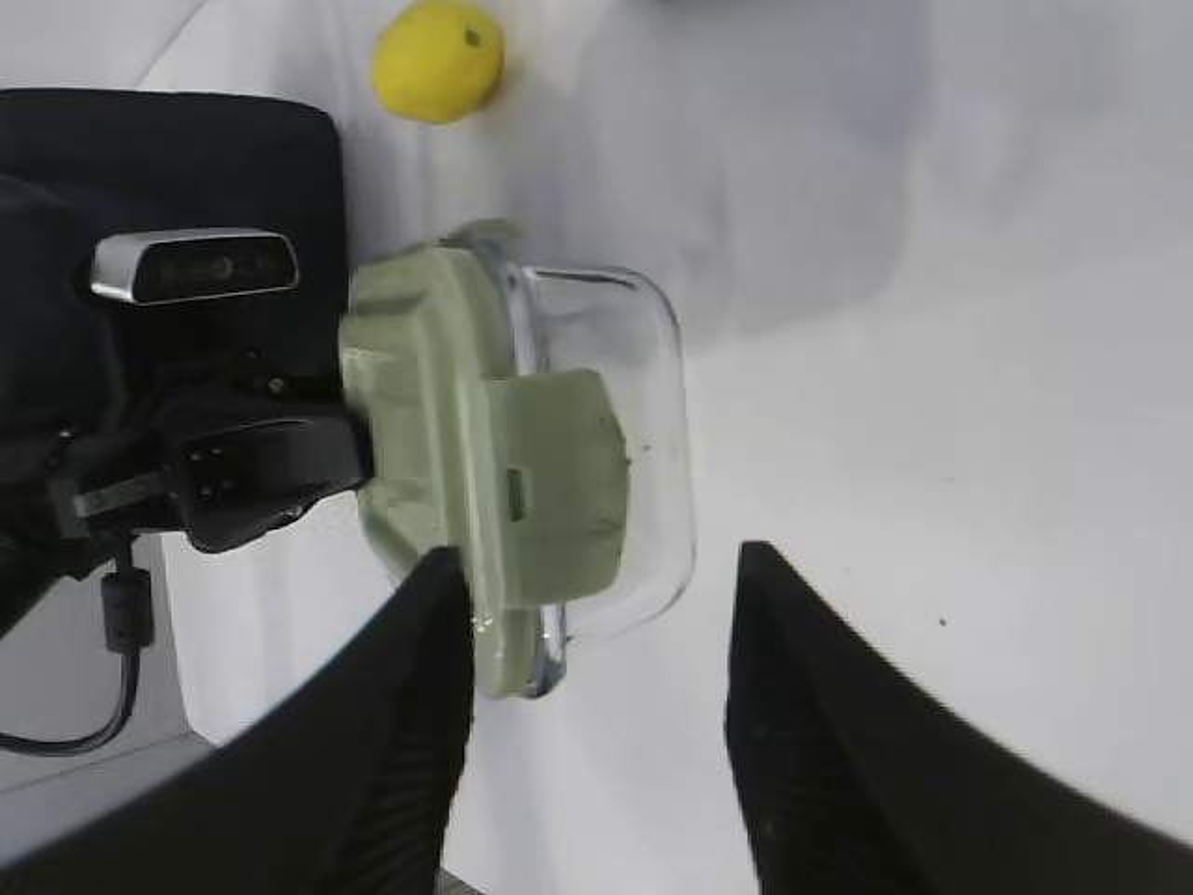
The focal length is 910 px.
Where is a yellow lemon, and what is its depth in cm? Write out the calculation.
Position in the image: (438, 58)
Edge pixels: (373, 62), (507, 62)
Size in pixels = 507 - 373 = 134 px
True size ≈ 6.0 cm
Distance from the camera = focal length × true size / size in pixels = 910 × 6.0 / 134 = 40.7 cm
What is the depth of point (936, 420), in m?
0.27
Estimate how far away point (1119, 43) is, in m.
0.23
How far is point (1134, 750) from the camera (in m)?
0.23
